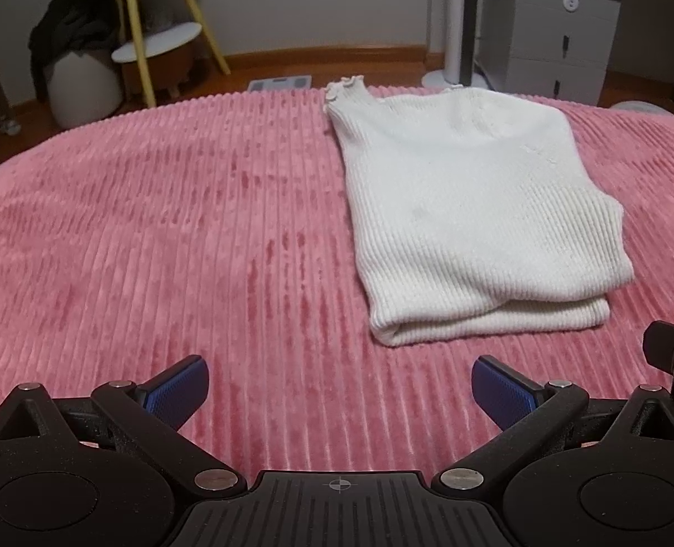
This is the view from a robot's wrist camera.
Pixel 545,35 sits 1069 mm from the camera.
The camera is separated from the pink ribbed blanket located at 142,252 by 315 mm.
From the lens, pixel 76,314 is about 281 mm away.
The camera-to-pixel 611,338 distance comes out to 233 mm.
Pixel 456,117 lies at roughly 336 mm from the camera.
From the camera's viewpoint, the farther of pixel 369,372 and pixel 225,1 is pixel 225,1.
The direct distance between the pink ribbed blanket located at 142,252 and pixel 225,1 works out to 1650 mm.
